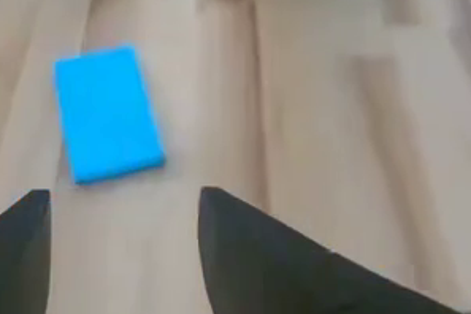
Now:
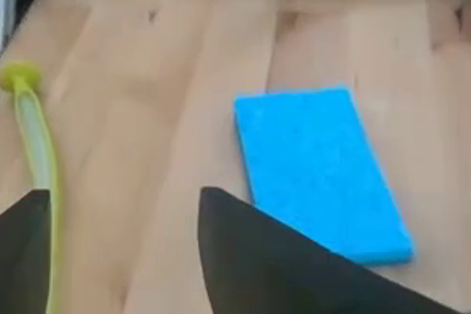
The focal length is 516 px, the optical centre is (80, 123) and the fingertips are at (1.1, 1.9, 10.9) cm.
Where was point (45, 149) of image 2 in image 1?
out of view
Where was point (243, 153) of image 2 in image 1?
[60, 103]
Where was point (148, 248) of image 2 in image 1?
out of view
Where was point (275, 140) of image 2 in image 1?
[82, 91]
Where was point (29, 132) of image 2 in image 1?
out of view
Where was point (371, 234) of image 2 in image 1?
[137, 150]
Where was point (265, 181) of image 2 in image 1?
[72, 122]
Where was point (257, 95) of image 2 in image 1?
[74, 58]
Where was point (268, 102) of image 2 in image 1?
[80, 62]
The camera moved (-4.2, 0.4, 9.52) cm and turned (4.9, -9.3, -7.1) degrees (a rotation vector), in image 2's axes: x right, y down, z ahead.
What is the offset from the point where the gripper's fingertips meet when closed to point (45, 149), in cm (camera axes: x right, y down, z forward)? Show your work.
Match in image 1: out of view, so can't triangulate
Estimated depth ~ 29.2 cm
Right of the camera = (x - centre x) * depth / focal length = (45 - 80) * 29.2 / 516 = -2.0 cm
Down from the camera = (y - centre y) * depth / focal length = (149 - 123) * 29.2 / 516 = 1.5 cm
From the fingertips = (right, down, depth) - fingertips = (-2.0, 1.5, 29.2) - (1.1, 1.9, 10.9) = (-3.1, -0.4, 18.3) cm
Would the fingertips close on that exact spot? no
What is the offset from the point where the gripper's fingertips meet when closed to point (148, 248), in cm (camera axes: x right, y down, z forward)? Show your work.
Match in image 1: out of view, so can't triangulate
Estimated depth ~ 26.0 cm
Right of the camera = (x - centre x) * depth / focal length = (148 - 80) * 26.0 / 516 = 3.4 cm
Down from the camera = (y - centre y) * depth / focal length = (248 - 123) * 26.0 / 516 = 6.3 cm
From the fingertips = (right, down, depth) - fingertips = (3.4, 6.3, 26.0) - (1.1, 1.9, 10.9) = (2.3, 4.4, 15.1) cm
Would the fingertips close on that exact spot? no
